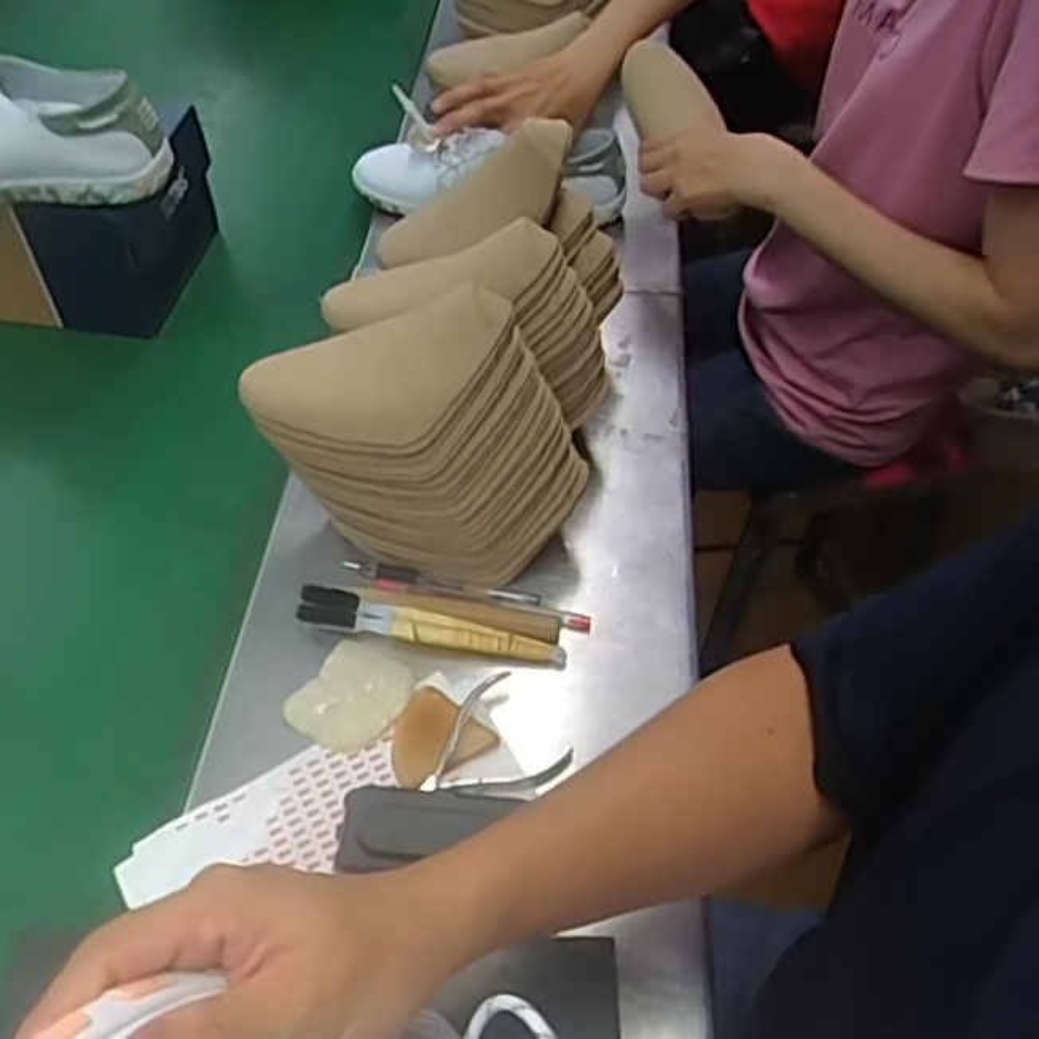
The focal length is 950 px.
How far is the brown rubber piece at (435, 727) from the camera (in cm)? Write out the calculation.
Edge pixels: (395, 780), (495, 732)
Real span ≈ 6.5 cm
Span in pixels = √((495 - 395)² + (780 - 732)²) = 111 px
Depth = focal length · real span / span in pixels = 950 · 6.5 / 111 = 55.6 cm
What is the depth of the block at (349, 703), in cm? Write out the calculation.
Edge pixels: (393, 652), (312, 741)
Real span ≈ 7.3 cm
Span in pixels = √((393 - 312)² + (741 - 652)²) = 120 px
Depth = focal length · real span / span in pixels = 950 · 7.3 / 120 = 57.8 cm
